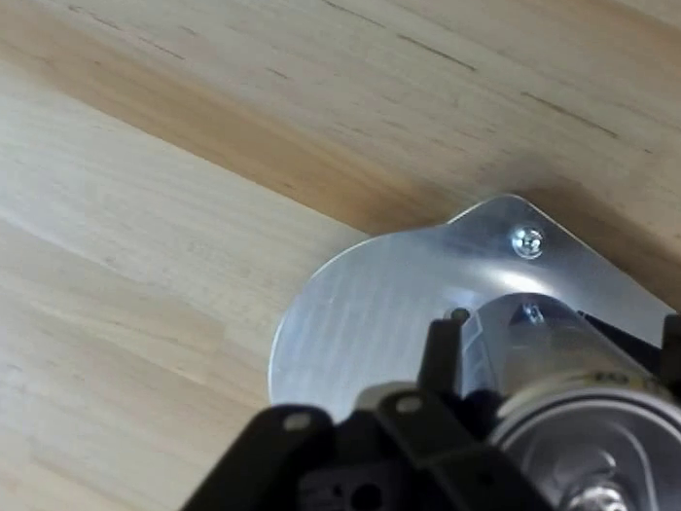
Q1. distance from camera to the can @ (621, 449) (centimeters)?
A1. 12.5 centimetres

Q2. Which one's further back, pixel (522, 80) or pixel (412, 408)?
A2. Pixel (522, 80)

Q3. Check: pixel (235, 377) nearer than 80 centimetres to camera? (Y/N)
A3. Y

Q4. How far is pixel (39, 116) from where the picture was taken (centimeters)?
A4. 34.6 centimetres

